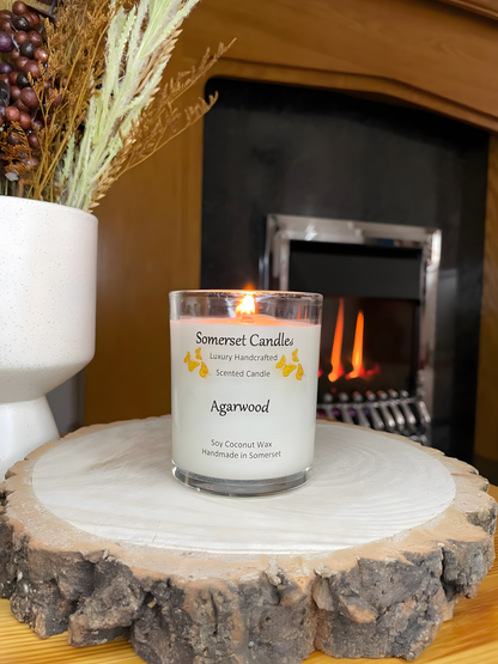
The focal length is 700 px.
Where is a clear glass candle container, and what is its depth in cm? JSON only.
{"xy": [244, 389], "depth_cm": 33.5}
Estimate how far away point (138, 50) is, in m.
0.371
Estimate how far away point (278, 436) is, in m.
0.338
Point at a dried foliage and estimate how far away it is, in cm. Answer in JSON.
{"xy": [158, 125], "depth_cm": 37.6}
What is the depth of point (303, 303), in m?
0.341
